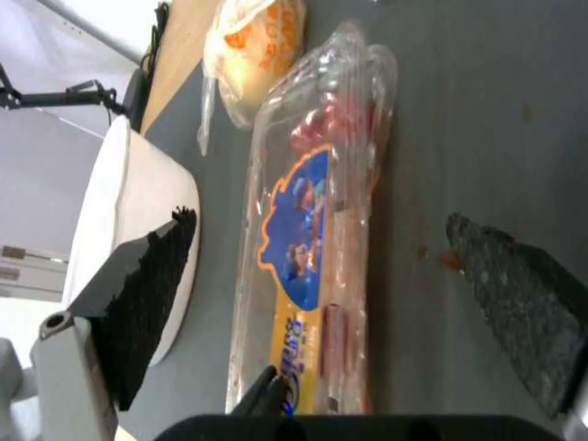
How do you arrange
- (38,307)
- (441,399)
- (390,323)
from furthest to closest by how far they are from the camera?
(38,307), (390,323), (441,399)

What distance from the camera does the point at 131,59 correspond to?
87.3 centimetres

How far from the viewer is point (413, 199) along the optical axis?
16.1 cm

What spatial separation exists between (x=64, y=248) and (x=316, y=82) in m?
1.074

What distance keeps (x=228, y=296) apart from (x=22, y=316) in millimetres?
808

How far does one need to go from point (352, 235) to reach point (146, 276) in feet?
0.300

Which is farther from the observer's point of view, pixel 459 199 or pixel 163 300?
pixel 459 199

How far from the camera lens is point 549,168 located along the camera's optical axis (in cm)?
12.1

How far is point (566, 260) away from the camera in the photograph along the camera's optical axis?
0.113 m

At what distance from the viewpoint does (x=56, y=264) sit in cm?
88.7

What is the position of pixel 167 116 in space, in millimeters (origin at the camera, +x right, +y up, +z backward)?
(-228, 143, -527)

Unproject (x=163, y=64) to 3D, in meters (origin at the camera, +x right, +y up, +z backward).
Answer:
(-0.284, 0.257, -0.639)

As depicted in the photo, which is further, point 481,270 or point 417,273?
point 417,273

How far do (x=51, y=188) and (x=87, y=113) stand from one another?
8.55 inches

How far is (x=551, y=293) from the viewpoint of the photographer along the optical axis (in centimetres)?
7.4

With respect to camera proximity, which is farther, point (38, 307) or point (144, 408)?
point (38, 307)

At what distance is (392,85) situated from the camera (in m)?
0.182

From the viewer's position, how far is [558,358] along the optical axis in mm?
72

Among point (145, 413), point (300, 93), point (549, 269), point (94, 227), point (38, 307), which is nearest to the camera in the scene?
point (549, 269)

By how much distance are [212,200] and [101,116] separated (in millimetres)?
929

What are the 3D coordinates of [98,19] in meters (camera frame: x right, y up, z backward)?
(-0.513, 0.399, -0.768)

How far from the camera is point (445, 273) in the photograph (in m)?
0.143

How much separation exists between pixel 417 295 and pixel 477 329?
0.028 meters
